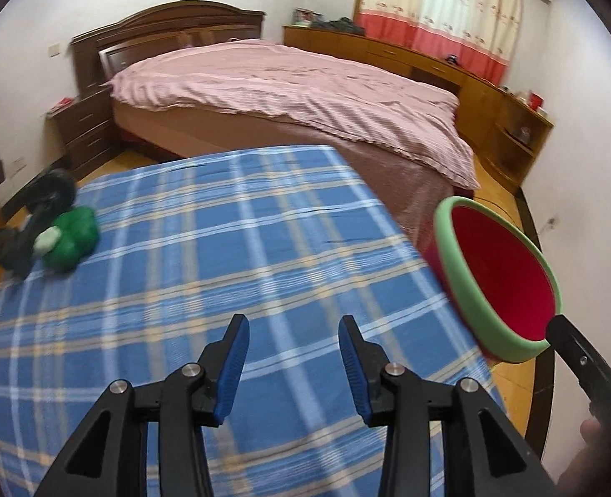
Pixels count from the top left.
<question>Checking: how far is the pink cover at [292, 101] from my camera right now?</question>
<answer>76.1 cm.</answer>
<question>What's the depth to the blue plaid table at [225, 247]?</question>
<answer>24.7 cm.</answer>
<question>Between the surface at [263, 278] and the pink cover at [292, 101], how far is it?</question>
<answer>74.6 cm.</answer>
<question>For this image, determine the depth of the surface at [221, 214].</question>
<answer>27.7 cm.</answer>
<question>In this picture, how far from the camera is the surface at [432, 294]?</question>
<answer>23.5 cm.</answer>
